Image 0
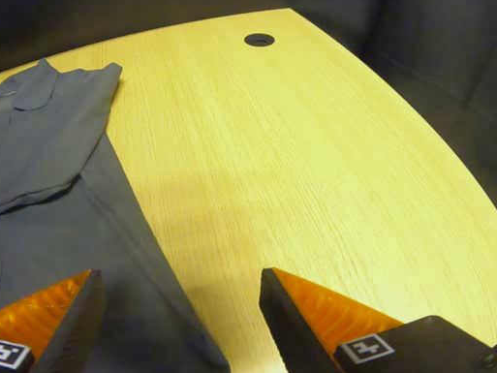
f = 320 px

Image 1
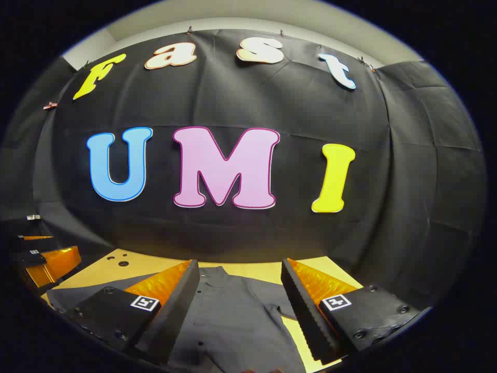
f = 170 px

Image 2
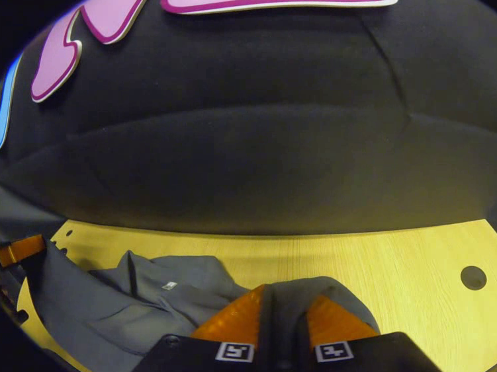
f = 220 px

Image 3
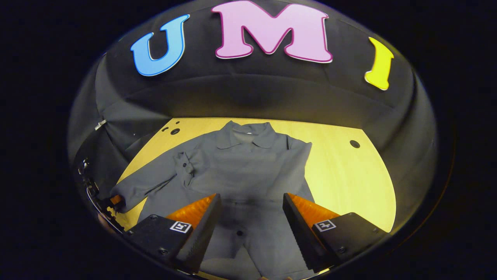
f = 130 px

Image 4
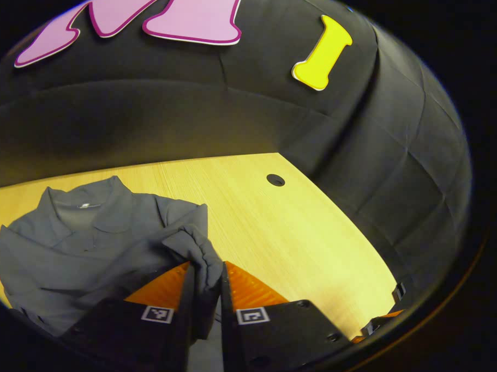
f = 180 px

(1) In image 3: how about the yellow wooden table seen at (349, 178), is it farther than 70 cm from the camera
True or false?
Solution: false
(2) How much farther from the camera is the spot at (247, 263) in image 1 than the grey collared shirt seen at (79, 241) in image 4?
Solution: 49.6 cm
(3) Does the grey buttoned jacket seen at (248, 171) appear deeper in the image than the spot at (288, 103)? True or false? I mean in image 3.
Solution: false
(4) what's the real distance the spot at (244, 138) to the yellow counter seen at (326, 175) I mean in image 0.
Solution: 10.7 cm
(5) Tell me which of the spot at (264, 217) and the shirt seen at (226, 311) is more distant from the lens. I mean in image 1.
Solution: the spot at (264, 217)
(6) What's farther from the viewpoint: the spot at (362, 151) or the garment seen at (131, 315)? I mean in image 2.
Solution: the garment seen at (131, 315)
